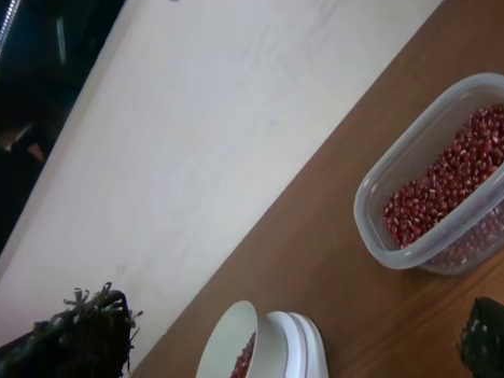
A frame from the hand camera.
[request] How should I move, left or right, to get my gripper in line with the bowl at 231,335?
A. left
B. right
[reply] A
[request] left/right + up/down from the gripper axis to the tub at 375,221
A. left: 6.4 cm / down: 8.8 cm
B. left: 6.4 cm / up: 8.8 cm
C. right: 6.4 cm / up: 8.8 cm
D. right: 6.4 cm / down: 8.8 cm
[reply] D
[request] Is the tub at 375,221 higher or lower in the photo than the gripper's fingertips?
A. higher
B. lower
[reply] A
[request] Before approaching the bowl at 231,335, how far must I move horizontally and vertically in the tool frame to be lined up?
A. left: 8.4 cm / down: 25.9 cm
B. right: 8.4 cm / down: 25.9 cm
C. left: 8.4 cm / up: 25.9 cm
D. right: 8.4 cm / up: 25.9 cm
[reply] A
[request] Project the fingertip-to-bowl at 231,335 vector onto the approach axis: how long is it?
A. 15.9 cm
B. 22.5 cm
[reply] B
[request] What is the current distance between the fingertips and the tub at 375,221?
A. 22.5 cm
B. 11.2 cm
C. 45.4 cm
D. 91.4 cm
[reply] A
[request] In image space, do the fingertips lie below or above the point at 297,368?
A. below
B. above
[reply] B
